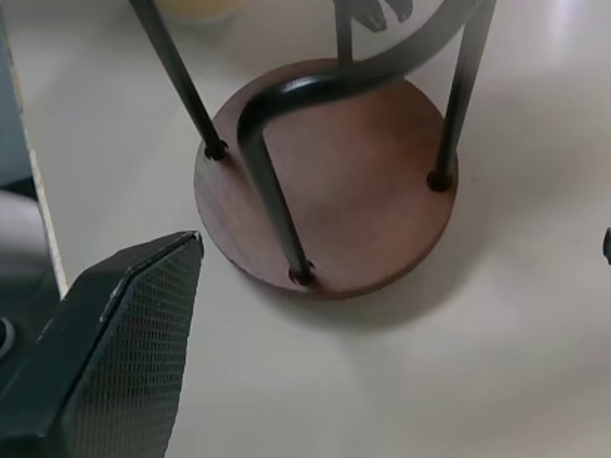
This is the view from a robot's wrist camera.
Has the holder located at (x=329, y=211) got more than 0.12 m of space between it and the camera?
Yep.
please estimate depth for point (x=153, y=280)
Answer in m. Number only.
0.083
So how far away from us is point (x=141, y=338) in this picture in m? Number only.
0.078
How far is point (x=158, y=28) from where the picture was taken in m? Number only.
0.174
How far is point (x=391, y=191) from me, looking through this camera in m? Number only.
0.245
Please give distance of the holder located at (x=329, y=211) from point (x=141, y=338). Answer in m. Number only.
0.169
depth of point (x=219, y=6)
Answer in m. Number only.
0.287
